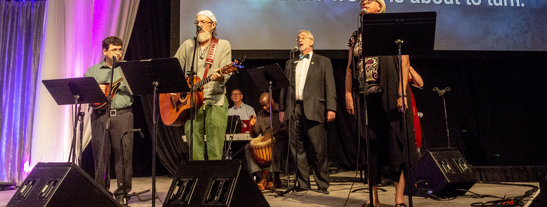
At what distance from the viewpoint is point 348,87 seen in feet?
10.3

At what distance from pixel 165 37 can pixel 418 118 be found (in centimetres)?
420

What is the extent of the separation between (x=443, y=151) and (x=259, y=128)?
8.06ft

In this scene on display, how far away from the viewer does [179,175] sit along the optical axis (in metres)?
2.36

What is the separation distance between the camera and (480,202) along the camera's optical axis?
3.19 metres

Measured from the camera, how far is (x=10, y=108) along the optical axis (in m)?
5.81

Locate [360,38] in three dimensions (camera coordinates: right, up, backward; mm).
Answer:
(601, 445, -2650)

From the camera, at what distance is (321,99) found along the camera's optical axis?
14.8 ft

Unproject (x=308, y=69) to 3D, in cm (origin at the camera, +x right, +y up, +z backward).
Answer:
(42, 40, -457)

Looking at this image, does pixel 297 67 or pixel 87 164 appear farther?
pixel 87 164

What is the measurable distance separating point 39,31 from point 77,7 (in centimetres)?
82

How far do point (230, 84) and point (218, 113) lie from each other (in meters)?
3.08

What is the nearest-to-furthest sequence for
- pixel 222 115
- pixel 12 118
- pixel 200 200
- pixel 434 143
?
1. pixel 200 200
2. pixel 222 115
3. pixel 12 118
4. pixel 434 143

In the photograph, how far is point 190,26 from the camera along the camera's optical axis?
5.80 meters

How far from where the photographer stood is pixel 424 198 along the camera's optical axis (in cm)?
364

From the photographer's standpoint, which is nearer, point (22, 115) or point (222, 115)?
point (222, 115)

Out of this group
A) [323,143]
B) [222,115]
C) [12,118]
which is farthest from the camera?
[12,118]

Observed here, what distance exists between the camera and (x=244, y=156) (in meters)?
6.38

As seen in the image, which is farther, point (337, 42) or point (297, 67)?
point (337, 42)

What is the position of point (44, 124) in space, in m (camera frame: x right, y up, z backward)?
(-3.16, -0.29, -5.51)

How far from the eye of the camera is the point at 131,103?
4193 mm

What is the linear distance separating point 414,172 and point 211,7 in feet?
12.4

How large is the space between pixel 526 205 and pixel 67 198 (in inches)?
132
